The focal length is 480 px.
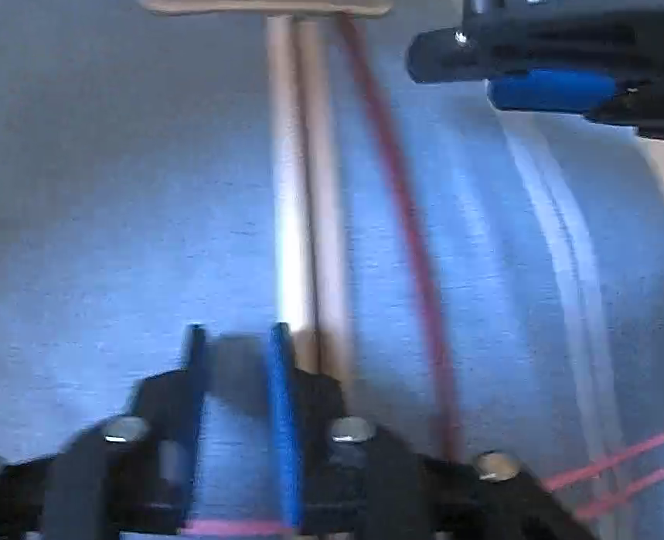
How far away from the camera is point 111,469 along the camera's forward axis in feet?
0.217

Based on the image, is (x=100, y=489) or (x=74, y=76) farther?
(x=74, y=76)

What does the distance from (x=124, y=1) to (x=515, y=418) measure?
9.47 inches

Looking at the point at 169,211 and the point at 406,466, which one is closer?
the point at 406,466

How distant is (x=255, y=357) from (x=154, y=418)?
4.9cm

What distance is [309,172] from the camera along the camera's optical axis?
0.547 ft

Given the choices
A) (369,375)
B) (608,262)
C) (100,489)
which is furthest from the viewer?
(608,262)

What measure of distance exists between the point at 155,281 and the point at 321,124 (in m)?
0.090

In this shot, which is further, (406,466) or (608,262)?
(608,262)

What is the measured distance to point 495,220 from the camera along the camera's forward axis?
0.177 m

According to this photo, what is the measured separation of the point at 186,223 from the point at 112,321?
4.0cm

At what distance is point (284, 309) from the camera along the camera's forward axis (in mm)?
140

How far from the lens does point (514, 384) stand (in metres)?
0.147

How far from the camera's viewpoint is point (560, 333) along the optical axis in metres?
0.160

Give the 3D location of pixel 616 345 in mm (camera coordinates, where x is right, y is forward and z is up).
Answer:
(115, 164, -32)

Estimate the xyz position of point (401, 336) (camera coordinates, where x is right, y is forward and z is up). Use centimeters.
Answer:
(2.2, 14.6, -2.1)

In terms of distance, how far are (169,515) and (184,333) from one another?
6.8 centimetres

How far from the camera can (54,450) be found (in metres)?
0.101

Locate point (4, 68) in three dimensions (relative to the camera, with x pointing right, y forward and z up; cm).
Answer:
(-13.1, 14.6, 8.1)

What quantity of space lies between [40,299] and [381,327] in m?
0.102

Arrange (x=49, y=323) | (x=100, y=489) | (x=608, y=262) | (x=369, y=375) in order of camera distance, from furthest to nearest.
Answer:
1. (x=608, y=262)
2. (x=369, y=375)
3. (x=49, y=323)
4. (x=100, y=489)

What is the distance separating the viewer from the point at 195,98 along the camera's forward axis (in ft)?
0.554

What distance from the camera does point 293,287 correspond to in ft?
0.473
